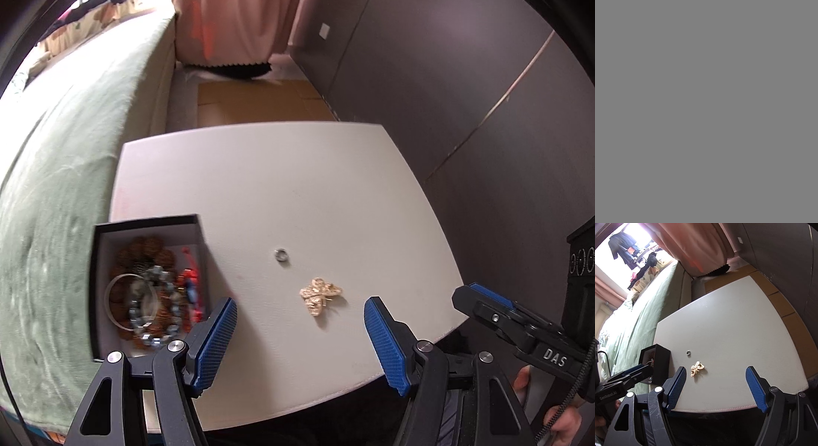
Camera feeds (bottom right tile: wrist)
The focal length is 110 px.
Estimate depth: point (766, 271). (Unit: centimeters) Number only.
74.9
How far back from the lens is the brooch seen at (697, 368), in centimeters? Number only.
23.8
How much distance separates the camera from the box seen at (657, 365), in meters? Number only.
0.259
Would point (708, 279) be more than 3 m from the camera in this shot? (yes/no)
no
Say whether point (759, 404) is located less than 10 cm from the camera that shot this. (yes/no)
yes
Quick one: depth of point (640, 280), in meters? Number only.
1.464
